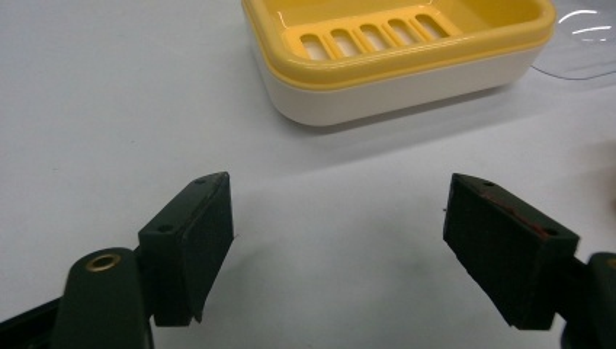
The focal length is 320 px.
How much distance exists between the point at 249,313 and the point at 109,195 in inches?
2.93

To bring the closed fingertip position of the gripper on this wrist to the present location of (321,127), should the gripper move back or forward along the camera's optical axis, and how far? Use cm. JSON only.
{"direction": "forward", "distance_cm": 3.1}

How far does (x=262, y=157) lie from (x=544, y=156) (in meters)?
0.12

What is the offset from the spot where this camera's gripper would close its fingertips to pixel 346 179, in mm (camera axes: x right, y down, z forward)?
(6, -6, 16)

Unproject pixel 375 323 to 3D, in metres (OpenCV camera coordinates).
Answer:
(0.021, 0.047, 0.099)

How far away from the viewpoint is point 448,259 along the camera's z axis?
0.362 ft

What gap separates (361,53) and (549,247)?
0.13m

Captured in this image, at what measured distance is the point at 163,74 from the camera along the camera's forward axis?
0.547 ft

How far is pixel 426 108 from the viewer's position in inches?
5.99

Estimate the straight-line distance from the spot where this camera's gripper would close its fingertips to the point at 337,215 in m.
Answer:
0.01

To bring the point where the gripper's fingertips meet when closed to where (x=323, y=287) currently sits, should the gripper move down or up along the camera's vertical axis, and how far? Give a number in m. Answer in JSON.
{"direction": "down", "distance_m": 0.030}

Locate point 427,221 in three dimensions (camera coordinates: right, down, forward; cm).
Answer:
(4.5, 1.8, 11.8)

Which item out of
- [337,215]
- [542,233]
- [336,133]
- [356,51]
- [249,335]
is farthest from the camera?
[356,51]

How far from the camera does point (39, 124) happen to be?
5.79 inches

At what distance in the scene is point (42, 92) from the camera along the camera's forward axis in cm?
16.0

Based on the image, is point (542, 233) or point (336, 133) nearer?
point (542, 233)

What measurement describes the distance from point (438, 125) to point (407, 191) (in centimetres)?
4.1

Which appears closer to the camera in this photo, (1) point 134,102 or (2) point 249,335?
(2) point 249,335

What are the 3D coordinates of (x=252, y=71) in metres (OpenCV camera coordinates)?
(-0.030, -0.055, 0.168)

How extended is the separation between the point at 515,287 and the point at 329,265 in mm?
56

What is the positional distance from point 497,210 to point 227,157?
10.2 centimetres

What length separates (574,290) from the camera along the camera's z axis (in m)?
0.06

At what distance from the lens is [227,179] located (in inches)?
3.67

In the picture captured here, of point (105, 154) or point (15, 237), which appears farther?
point (105, 154)

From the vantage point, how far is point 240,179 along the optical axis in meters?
0.13

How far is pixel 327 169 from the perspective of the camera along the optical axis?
0.13 meters

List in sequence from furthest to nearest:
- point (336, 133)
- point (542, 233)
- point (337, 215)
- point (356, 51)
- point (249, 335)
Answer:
point (356, 51), point (336, 133), point (337, 215), point (249, 335), point (542, 233)
